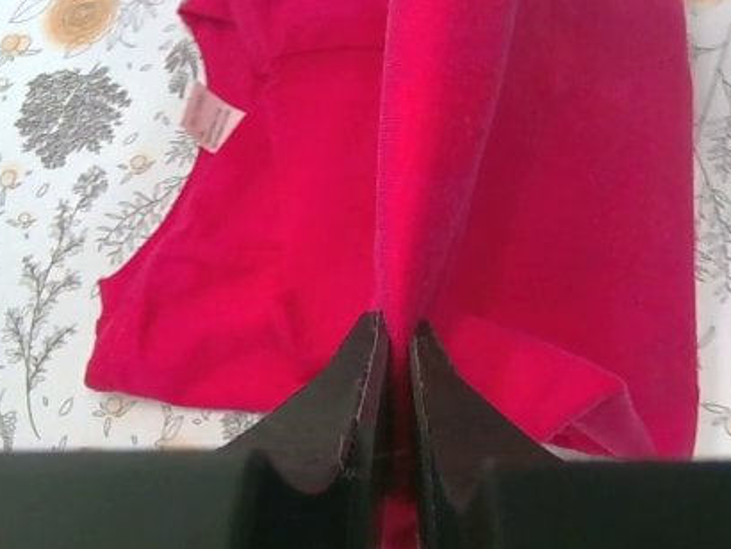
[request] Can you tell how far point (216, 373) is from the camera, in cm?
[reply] Around 30.4 centimetres.
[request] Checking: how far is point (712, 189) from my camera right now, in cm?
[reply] Around 28.6 centimetres.
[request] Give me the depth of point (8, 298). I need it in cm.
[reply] Its depth is about 34.4 centimetres.
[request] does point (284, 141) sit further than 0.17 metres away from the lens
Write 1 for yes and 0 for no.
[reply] 1
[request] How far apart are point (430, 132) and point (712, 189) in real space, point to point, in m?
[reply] 0.199 metres or so.
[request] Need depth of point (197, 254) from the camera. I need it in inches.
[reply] The depth is 12.5 inches.
